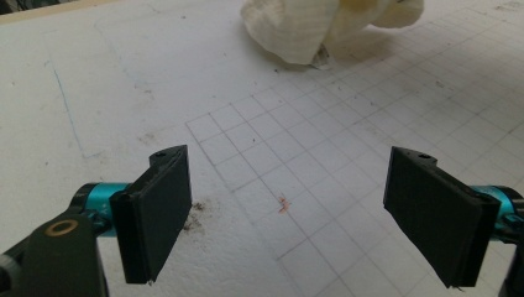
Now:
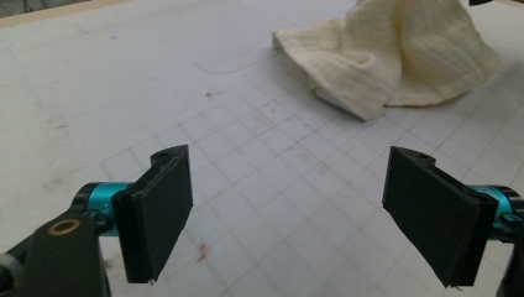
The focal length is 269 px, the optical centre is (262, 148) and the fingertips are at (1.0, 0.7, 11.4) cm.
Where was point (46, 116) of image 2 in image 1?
[133, 83]
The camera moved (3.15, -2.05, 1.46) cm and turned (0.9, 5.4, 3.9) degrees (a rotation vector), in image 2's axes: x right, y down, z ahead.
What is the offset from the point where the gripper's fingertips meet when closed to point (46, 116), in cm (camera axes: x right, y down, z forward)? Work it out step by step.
In image 1: (133, 83)
Lens distortion: small
Corrected for the turn = (133, 83) rotated by (-0.9, -5.4, -3.9) degrees = (96, 94)
Parallax in x = 96 - 46 = 50 px
Pixels from centre = 96 - 262 = -166 px
Depth = (focal length * move right - pixels from centre * move ahead) / parallax = (269 * 3.15 - (-166) * 1.46) / 50 = (847.35 - (-242.36)) / 50 = 1089.71 / 50 = 21.8 cm
Right of the camera ~ -17.7 cm
Down from the camera ~ -2.6 cm
Offset = (right, down, depth) - fingertips = (-17.7, -2.6, 21.8) - (1.0, 0.7, 11.4) = (-18.7, -3.3, 10.4) cm
Is that point where the fingertips would close? no
